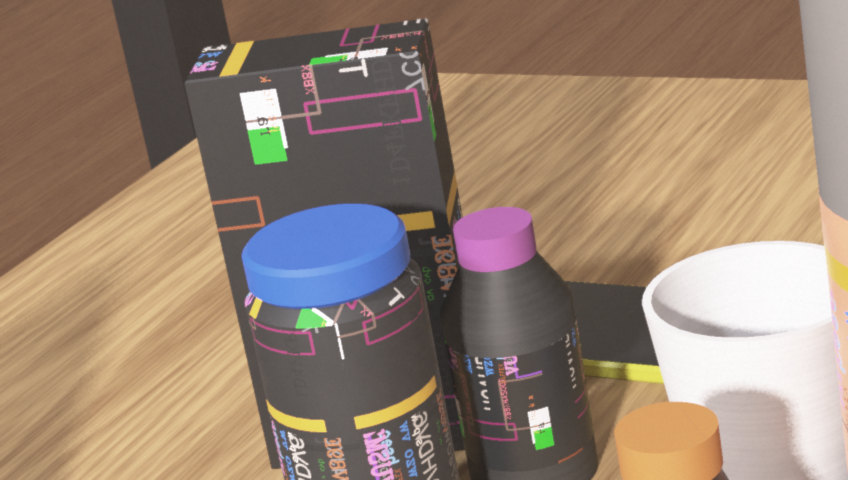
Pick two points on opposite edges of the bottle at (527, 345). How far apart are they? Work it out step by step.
Real size ≈ 5.0 cm
Edges: (448, 359), (578, 337)
Apparent size = √((578 − 448)² + (359 − 337)²) = 132 px
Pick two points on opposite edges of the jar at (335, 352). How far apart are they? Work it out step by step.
Real size ≈ 6.2 cm
Edges: (259, 367), (432, 335)
Apparent size = √((432 − 259)² + (367 − 335)²) = 176 px
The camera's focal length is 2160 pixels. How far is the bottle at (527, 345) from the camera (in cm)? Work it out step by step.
Distance = focal length × real size / apparent size = 2160 × 5.0 / 132 = 81.8 cm
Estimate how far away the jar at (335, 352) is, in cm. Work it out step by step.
Distance = focal length × real size / apparent size = 2160 × 6.2 / 176 = 76.1 cm
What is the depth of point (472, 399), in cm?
82.4
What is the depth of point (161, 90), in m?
2.741
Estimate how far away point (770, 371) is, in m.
0.717
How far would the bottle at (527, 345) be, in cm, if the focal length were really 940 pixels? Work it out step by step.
Distance = focal length × real size / apparent size = 940 × 5.0 / 132 = 35.6 cm
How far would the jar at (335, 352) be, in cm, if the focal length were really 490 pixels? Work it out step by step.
Distance = focal length × real size / apparent size = 490 × 6.2 / 176 = 17.3 cm
